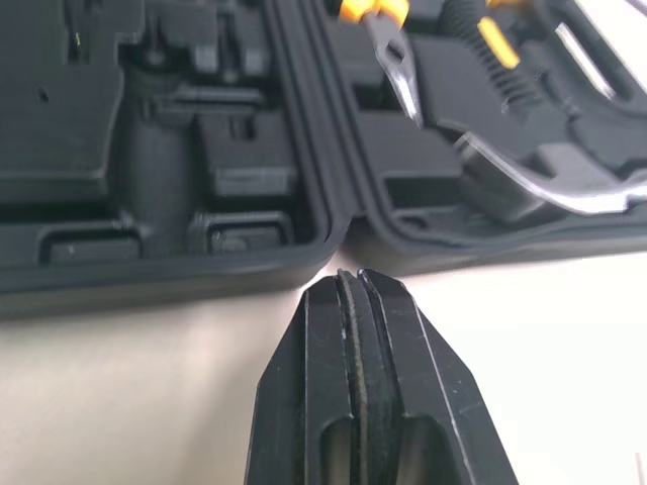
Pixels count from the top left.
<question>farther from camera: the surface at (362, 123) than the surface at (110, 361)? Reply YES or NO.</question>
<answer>YES.</answer>
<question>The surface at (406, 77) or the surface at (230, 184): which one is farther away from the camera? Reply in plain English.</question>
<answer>Comparing how far the surface at (406, 77) and the surface at (230, 184) are from the camera, the farther is the surface at (406, 77).</answer>
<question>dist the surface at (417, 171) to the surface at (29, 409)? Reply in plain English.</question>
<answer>The real-world distance between the surface at (417, 171) and the surface at (29, 409) is approximately 12.5 cm.</answer>
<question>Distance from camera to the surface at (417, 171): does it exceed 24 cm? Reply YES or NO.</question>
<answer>NO.</answer>
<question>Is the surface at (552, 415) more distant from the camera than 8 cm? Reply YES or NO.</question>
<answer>YES.</answer>
